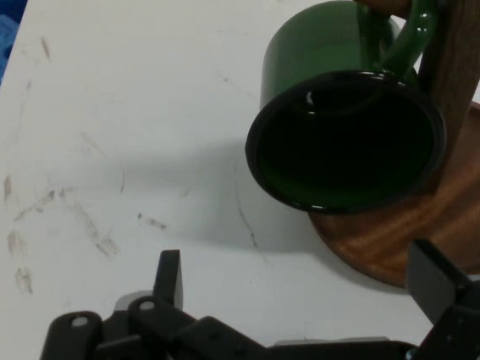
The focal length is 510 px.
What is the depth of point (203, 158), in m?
0.375
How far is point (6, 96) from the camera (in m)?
0.439
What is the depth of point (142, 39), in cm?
46.2
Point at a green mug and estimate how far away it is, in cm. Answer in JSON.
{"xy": [347, 138], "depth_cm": 31.0}
